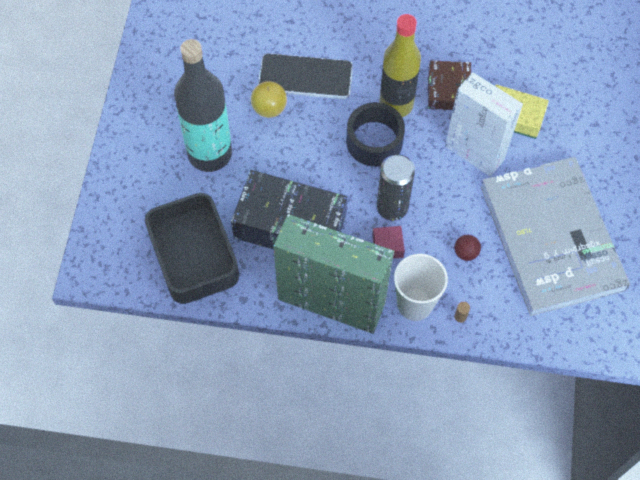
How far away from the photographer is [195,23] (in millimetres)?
1917

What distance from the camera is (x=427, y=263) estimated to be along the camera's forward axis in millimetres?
1627

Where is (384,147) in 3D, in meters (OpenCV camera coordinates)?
(0.105, -0.151, 1.758)

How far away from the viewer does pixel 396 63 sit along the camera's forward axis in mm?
1702

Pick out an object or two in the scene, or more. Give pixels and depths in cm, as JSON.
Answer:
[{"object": "book", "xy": [554, 236], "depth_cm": 171.6}]

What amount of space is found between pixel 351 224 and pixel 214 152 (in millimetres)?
250

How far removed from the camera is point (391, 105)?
5.921 ft

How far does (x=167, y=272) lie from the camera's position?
1712 mm

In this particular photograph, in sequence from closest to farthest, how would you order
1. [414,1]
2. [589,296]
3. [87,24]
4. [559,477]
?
1. [589,296]
2. [414,1]
3. [559,477]
4. [87,24]

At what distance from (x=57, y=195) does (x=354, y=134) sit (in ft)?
4.274

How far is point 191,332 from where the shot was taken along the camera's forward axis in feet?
8.776

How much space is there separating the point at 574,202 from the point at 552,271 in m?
0.130

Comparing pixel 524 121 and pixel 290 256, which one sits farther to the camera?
pixel 524 121

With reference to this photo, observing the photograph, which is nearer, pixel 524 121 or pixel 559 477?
pixel 524 121

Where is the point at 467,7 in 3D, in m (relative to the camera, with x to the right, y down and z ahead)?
(0.265, -0.418, 1.935)

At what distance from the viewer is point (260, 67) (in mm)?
1871

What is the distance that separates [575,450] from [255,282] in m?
1.149

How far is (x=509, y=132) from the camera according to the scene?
1693 millimetres
